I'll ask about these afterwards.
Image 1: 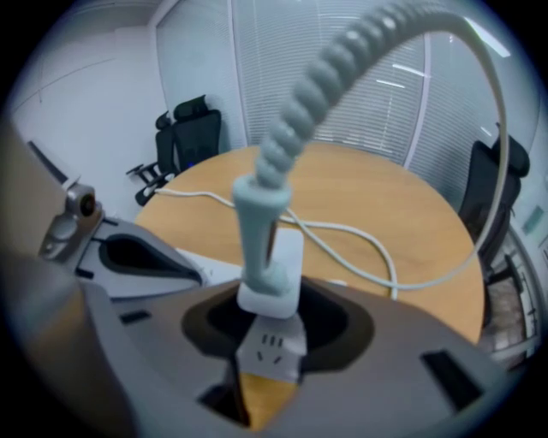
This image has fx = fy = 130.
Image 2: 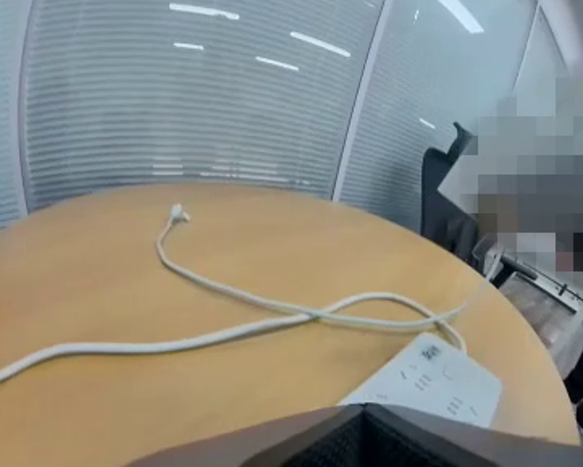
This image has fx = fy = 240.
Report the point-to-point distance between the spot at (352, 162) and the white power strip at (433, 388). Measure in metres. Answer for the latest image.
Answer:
0.942m or so.
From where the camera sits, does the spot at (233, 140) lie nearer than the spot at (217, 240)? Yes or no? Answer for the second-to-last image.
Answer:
no
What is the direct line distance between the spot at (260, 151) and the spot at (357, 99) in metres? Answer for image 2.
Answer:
About 0.401m, straight-line.
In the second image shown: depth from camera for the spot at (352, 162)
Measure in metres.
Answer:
0.968m or so.
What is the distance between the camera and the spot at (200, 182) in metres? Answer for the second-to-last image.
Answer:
About 0.347m from the camera.
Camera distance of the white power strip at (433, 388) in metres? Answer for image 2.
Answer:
About 0.126m from the camera.
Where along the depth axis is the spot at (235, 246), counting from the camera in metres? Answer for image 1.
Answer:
The camera is 0.172m from the spot at (235, 246).
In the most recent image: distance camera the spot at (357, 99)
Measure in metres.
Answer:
0.863m or so.
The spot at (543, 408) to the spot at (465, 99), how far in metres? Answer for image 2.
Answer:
Estimated: 1.415m.
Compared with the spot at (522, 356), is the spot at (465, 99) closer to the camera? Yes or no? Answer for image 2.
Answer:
no
